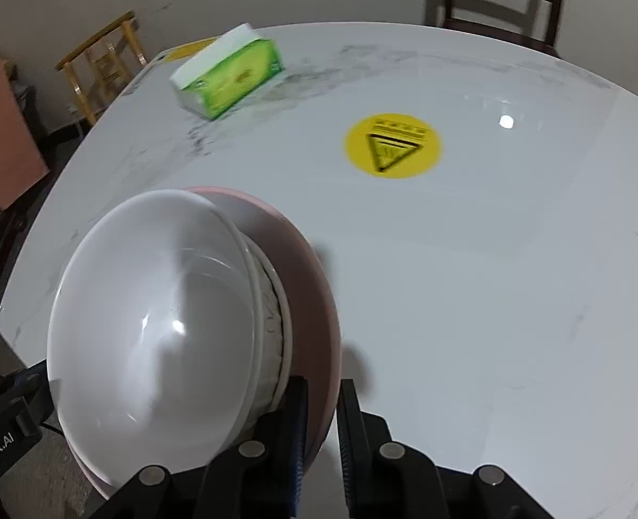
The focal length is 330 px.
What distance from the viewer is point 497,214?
256 millimetres

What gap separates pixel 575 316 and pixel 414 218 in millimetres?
165

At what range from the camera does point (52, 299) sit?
334mm

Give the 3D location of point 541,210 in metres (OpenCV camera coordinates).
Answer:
(0.206, -0.052, 0.249)

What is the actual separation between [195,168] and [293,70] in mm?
206

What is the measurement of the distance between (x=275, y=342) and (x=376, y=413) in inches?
5.77

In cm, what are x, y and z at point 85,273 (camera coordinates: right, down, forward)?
(-10.9, 0.3, 12.4)

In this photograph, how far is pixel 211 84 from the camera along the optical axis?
35.7 cm

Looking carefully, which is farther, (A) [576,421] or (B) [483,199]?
(B) [483,199]

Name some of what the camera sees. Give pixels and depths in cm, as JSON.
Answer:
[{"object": "white marble table", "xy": [510, 304], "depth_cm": 22.1}, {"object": "green tissue pack", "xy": [230, 74], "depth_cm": 36.1}, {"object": "yellow warning sticker", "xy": [394, 145], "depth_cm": 31.0}, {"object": "white bowl", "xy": [156, 325], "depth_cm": 14.7}]

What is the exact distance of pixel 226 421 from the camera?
0.130 metres

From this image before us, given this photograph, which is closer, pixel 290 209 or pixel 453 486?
pixel 453 486

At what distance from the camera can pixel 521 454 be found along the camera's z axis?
6.70 inches

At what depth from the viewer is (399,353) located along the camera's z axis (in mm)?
224

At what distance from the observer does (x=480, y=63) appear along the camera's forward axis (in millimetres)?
360

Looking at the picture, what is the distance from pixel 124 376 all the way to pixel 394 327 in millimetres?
184

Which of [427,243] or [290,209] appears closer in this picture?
[427,243]

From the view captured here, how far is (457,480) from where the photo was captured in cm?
6.1
